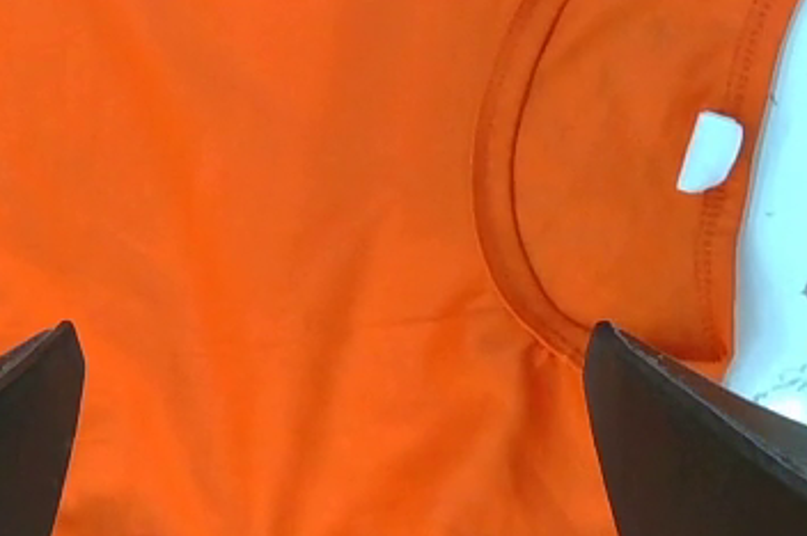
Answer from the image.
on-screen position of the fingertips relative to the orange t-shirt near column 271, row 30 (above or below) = below
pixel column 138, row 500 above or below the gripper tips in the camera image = below
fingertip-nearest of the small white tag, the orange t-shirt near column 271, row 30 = small white tag
